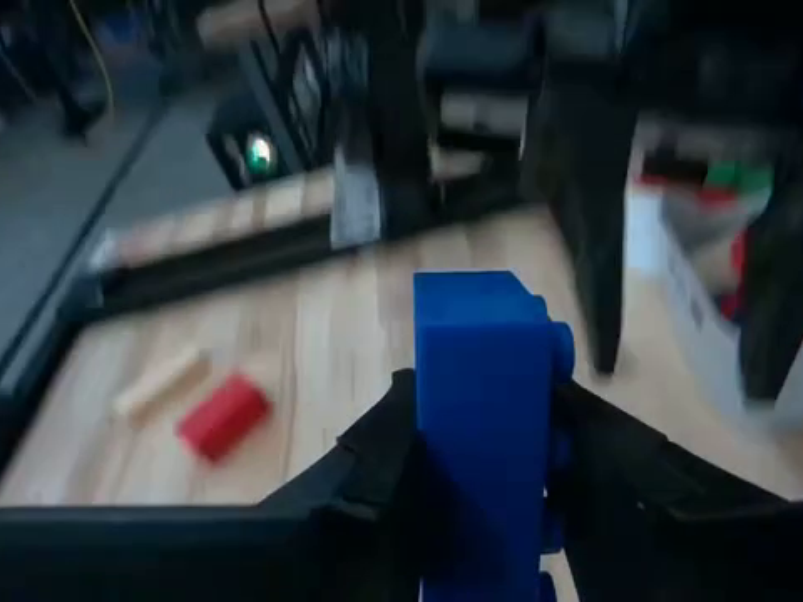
Estimate the red block @ (219, 420)'s real width, not how big it looks in the image.
1. 37 mm
2. 75 mm
3. 305 mm
4. 151 mm
Answer: 1
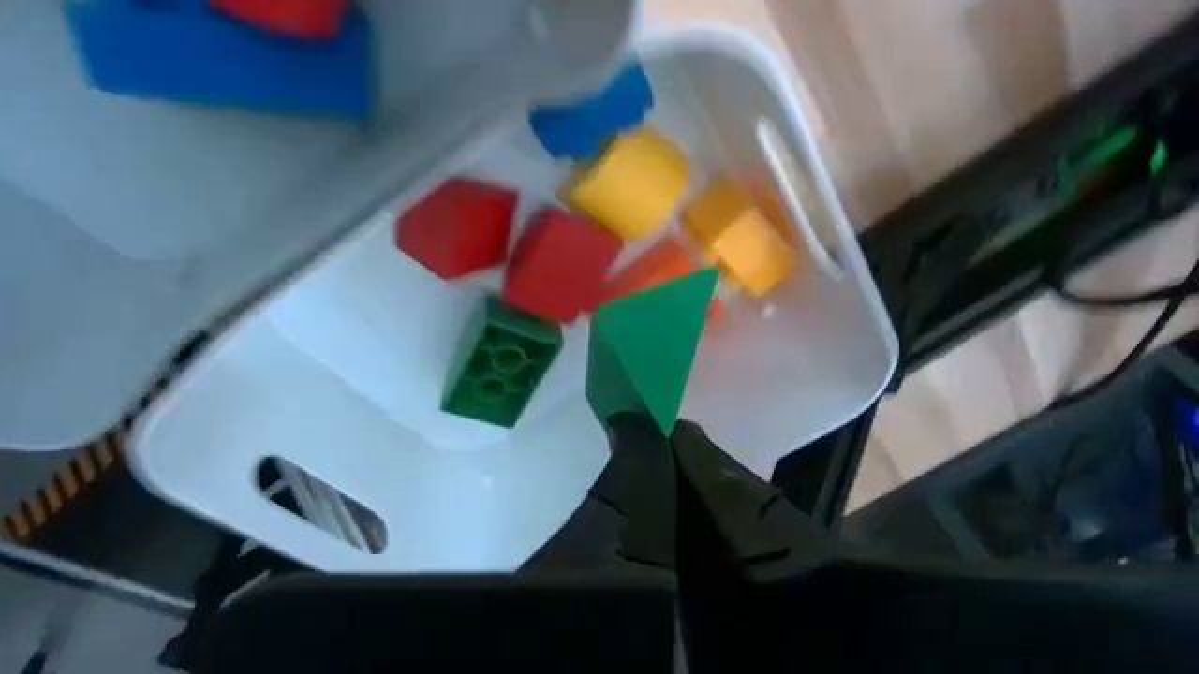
Estimate the green block @ (510, 347)'s real width, not how big it looks in the image.
1. 12 mm
2. 56 mm
3. 33 mm
4. 20 mm
Answer: 3
